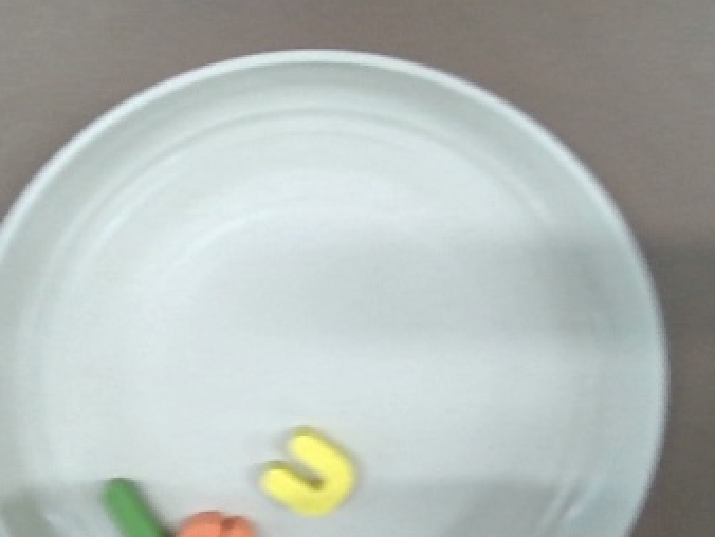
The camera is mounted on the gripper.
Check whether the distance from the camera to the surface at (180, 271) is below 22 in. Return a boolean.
true
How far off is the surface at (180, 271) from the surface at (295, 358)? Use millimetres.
43 mm
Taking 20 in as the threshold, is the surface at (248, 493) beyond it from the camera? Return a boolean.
false
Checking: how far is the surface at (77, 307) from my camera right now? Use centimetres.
23.6 cm
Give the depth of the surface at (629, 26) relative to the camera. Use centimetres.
24.5 cm
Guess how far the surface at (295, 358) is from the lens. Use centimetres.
24.7 cm
